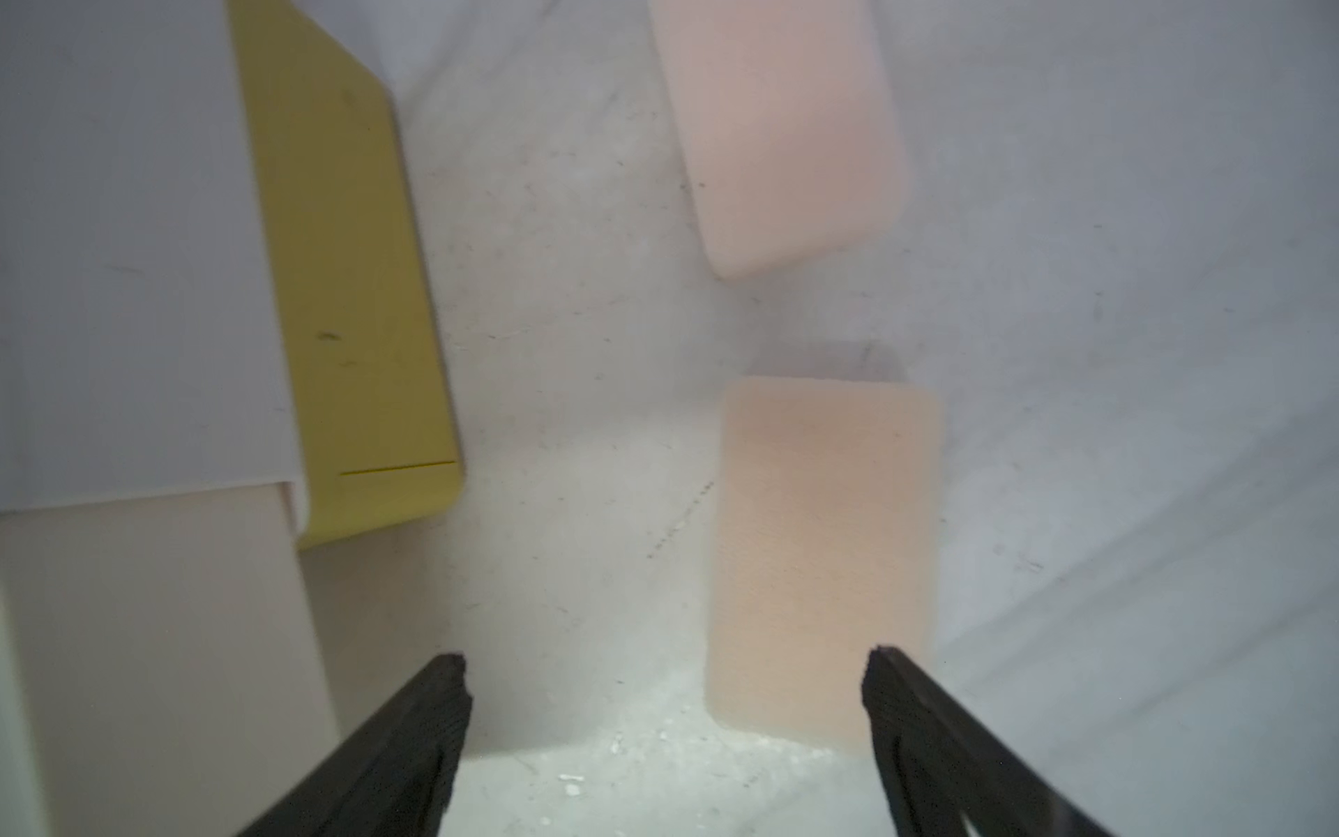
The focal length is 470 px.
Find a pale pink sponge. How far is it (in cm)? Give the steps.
Position in the image: (774, 68)
Edge pixels: (681, 141), (889, 93)
Apparent size = sqrt((889 - 681)^2 + (141 - 93)^2) = 213 px
True size ≈ 7.2 cm
Depth = focal length * true size / apparent size = 470 * 7.2 / 213 = 15.9 cm
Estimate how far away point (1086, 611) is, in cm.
15.9
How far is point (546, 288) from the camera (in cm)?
20.8
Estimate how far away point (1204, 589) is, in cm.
15.2
